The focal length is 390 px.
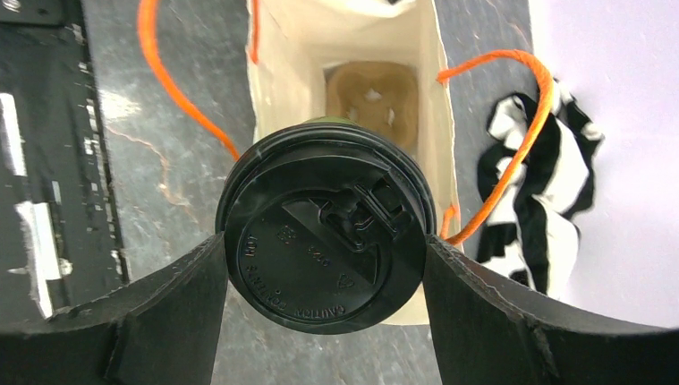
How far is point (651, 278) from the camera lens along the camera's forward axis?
2.089 ft

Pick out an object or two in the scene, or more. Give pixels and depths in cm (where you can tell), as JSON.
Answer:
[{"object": "takeout coffee", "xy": [324, 237], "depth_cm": 14.6}, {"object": "orange handles", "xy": [538, 120]}, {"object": "paper bag", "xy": [285, 47]}]

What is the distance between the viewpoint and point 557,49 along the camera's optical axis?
0.71 m

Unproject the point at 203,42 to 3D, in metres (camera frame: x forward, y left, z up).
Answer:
(0.415, 0.147, 0.162)

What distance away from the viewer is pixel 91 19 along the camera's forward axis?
1.186 feet

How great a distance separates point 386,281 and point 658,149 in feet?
2.20

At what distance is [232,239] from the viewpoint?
143 millimetres

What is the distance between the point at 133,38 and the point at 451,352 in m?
0.41

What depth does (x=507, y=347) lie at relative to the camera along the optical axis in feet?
0.25

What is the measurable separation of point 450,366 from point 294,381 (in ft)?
1.31

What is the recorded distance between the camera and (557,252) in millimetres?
662

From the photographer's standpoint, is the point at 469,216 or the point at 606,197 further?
the point at 606,197

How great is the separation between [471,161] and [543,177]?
0.11 meters

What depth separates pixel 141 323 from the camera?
75 mm

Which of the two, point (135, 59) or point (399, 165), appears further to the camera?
point (135, 59)

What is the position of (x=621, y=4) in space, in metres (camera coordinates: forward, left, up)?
(0.624, -0.446, 0.298)

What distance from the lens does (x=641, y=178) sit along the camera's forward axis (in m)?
0.63
